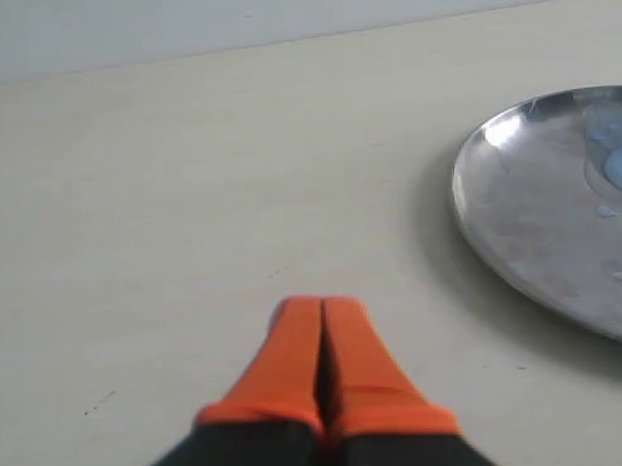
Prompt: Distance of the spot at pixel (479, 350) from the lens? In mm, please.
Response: The spot at pixel (479, 350) sits about 318 millimetres away.

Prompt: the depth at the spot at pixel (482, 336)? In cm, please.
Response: I'd estimate 32 centimetres.

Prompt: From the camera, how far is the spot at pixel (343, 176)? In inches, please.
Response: About 18 inches from the camera.

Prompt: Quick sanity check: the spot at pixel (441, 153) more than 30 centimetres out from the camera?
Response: Yes

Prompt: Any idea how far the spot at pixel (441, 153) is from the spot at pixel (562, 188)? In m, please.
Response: Straight line: 0.09 metres.

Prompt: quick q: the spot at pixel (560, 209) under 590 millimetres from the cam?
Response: Yes

